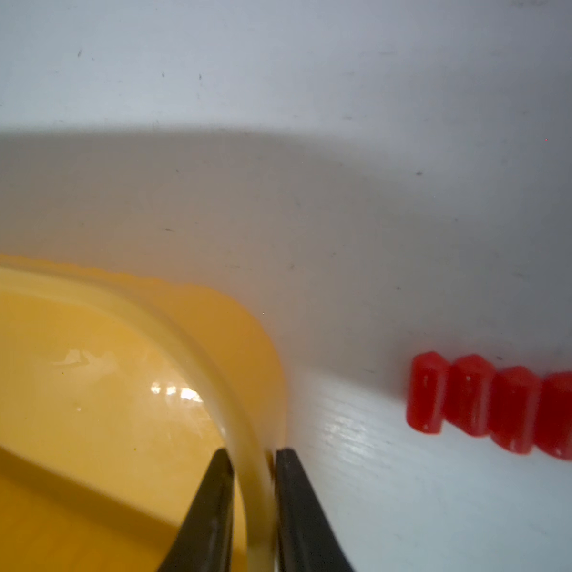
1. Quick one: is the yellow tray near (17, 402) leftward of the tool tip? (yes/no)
yes
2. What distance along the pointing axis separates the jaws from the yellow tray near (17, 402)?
7.5cm
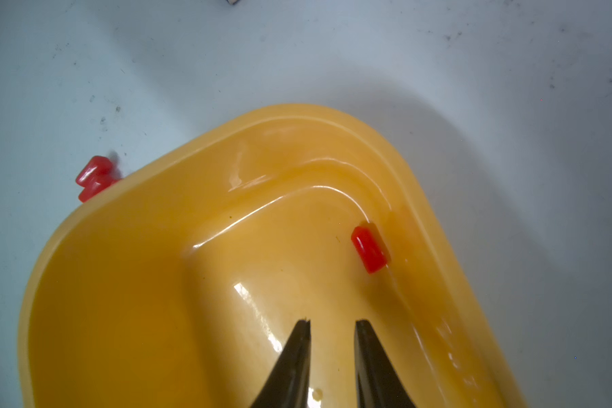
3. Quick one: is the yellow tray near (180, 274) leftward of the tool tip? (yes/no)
yes
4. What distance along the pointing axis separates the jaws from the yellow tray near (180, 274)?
4.5cm
